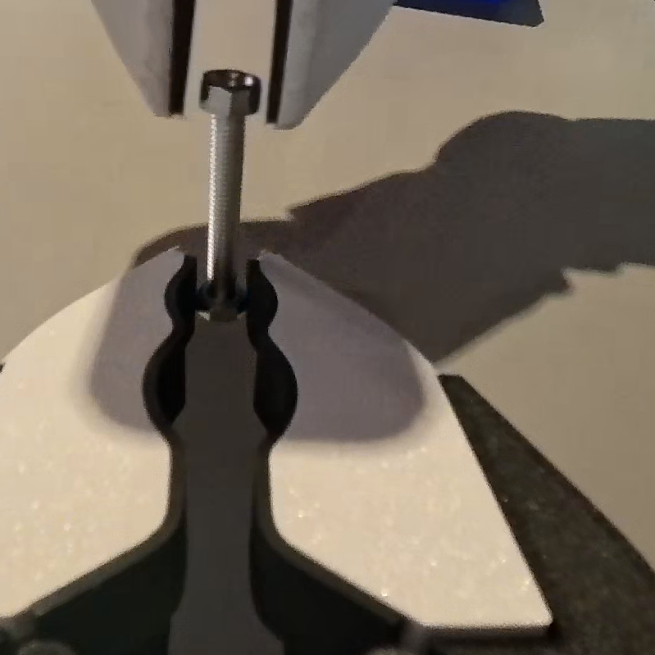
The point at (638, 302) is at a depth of 29.2 cm.
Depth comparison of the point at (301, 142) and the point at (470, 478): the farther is the point at (301, 142).
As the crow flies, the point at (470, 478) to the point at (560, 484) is 1.1 cm.
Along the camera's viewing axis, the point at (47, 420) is 8.1 cm out.
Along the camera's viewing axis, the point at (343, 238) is 28.5 cm out.
